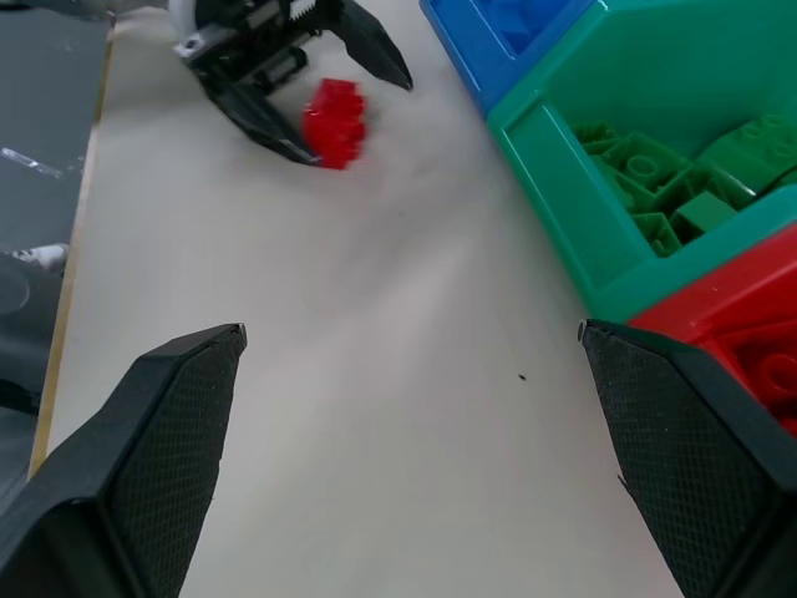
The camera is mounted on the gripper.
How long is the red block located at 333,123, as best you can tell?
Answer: ~4.3 cm.
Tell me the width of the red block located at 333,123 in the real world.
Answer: ~3.1 cm.
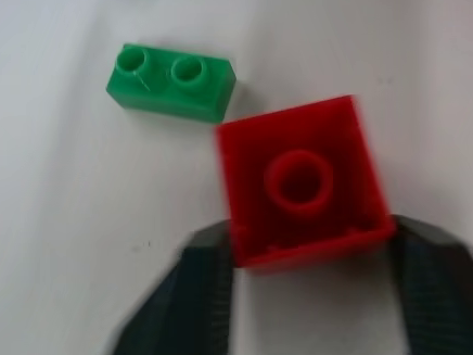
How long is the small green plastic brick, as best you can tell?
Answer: ~3.6 cm.
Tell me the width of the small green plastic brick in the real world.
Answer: ~1.8 cm.
